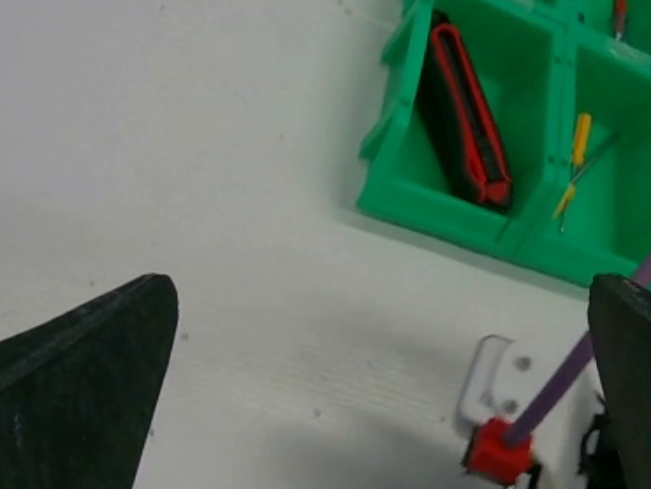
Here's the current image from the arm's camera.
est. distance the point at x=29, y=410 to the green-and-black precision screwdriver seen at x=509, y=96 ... No green-and-black precision screwdriver in view
dist the point at x=36, y=312 to the tray seen at x=421, y=196 ... 9.3 in
estimated depth of the point at x=305, y=331 ... 17.5 in
distance camera to the point at x=442, y=266 ... 19.3 in
